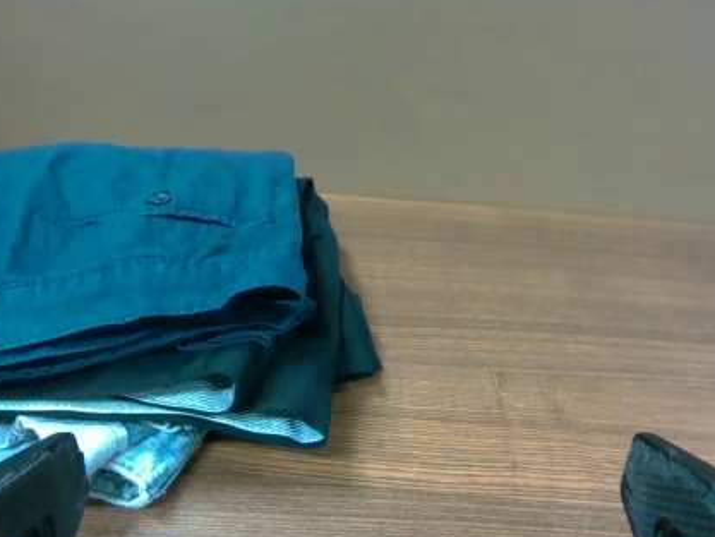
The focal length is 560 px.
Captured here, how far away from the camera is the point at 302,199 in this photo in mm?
450

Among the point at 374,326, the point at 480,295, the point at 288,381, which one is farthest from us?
the point at 480,295

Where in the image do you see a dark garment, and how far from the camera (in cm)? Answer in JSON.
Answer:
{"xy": [323, 331], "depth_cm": 32.0}

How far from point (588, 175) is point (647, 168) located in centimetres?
6.0

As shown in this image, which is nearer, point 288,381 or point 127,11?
point 288,381

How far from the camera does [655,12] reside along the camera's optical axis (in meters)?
0.510

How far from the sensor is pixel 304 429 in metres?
0.274

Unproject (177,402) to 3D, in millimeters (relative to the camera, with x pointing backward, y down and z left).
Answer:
(-262, 63, 85)

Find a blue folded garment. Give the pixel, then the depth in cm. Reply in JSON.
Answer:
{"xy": [67, 254], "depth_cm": 30.8}

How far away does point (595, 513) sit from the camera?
28.8cm

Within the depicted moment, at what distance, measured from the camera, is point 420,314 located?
433mm

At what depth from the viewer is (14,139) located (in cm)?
63.1

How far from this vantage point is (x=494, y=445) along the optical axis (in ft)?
1.064

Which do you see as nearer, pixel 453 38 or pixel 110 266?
pixel 110 266

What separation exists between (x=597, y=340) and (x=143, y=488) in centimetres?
32.6

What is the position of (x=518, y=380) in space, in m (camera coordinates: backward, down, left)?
(-0.374, 0.075, -0.108)

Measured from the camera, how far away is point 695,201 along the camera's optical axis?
608 mm

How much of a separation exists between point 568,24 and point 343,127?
23.9 cm

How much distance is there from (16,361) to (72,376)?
26mm
